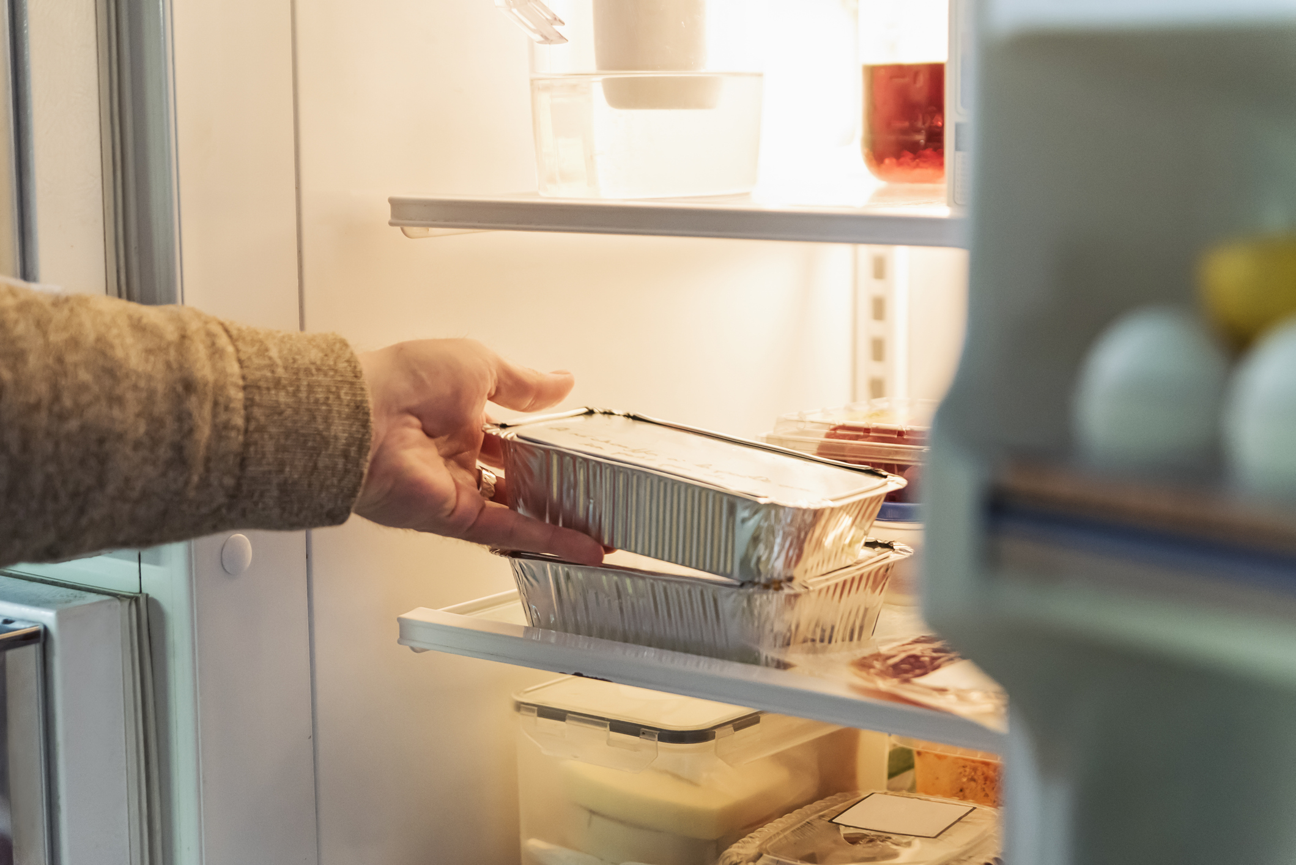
proximity winner the clear plastic container @ (865, 437) vs the aluminium foil container @ (692, 494): the aluminium foil container
proximity winner the plastic container lid @ (635, 709) vs the white fridge shelf @ (674, 669): the white fridge shelf
proximity winner the foil tray lid @ (700, 456) vs the point at (1125, 352): the point at (1125, 352)
foreground pick, the point at (441, 5) vs the point at (232, 509): the point at (232, 509)
